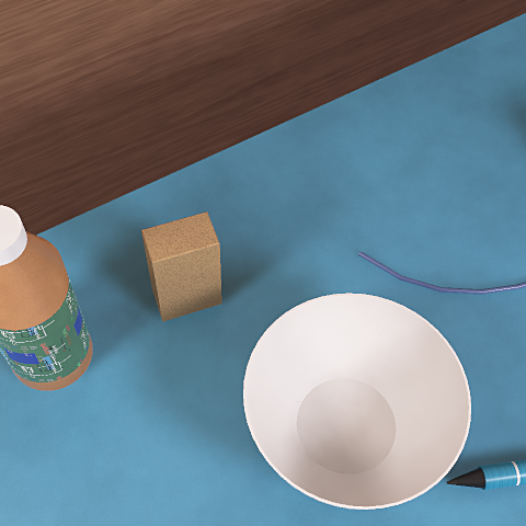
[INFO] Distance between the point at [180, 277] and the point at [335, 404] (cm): 13
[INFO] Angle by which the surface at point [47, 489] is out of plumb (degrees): 90
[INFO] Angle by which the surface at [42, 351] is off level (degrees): 90
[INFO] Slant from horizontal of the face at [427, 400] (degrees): 55
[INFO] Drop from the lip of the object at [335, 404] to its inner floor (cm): 6
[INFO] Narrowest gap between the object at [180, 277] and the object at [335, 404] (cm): 6
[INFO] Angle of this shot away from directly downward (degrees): 30
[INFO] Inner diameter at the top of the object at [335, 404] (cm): 13
